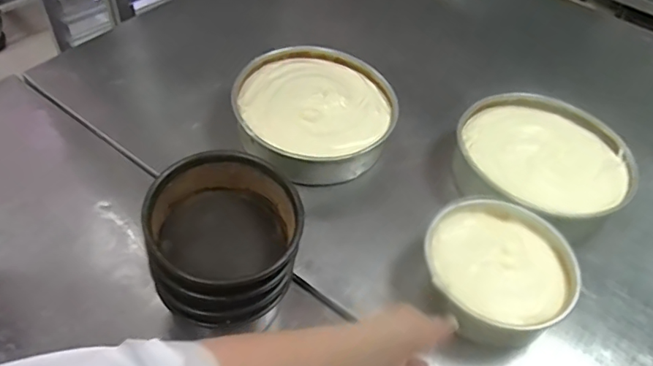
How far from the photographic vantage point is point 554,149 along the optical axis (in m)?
0.826

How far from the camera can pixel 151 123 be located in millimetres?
1064

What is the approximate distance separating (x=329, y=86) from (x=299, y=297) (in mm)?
361

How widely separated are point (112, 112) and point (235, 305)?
0.618m

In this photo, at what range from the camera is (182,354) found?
34.9cm

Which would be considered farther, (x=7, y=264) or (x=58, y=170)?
(x=58, y=170)

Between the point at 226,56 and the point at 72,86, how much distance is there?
0.385 m

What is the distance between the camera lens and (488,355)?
0.666 metres

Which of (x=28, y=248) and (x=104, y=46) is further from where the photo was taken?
(x=104, y=46)

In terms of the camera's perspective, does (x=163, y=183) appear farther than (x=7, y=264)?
No

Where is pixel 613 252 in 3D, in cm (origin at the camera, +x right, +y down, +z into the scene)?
(41.2, 10.0, 76.4)

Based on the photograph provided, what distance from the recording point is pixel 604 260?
0.754m

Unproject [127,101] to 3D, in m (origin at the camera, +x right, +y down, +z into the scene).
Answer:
(-0.394, -0.162, 1.031)

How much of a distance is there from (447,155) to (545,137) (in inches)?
6.13

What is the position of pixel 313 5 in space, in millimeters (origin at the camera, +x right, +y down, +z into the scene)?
(-34, -458, 1347)

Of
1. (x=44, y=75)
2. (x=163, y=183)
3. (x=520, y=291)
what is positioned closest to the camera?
(x=163, y=183)

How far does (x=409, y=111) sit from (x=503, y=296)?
39.1cm

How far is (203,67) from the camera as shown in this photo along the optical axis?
3.940ft

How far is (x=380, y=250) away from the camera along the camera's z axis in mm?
747

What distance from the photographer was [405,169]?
2.861 feet

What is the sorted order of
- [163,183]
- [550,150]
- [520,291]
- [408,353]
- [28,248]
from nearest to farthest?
[408,353], [163,183], [520,291], [28,248], [550,150]

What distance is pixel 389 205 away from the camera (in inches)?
32.59

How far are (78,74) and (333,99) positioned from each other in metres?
0.497
